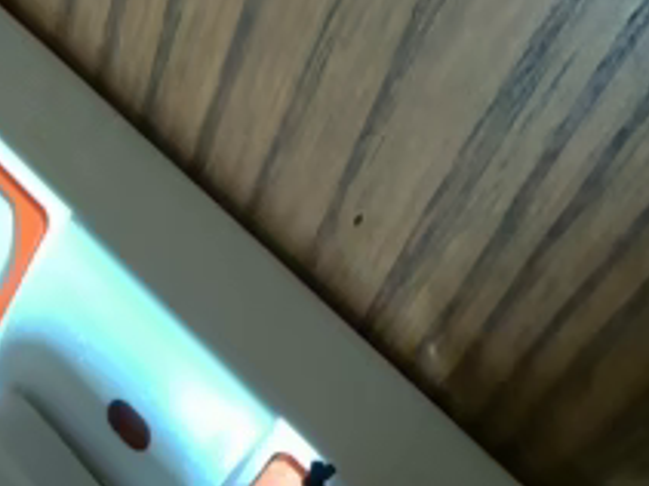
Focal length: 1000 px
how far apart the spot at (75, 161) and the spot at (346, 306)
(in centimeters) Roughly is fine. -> 4 centimeters
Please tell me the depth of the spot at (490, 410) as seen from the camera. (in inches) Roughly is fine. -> 4 inches
